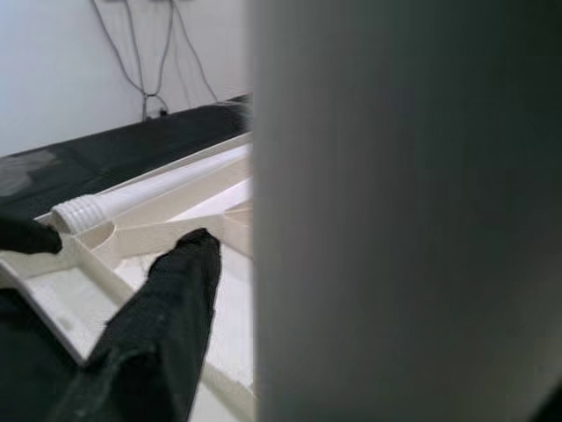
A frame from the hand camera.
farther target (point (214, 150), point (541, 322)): point (214, 150)
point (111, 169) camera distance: 51 cm
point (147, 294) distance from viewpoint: 7 cm
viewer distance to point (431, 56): 4 cm
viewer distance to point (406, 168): 5 cm
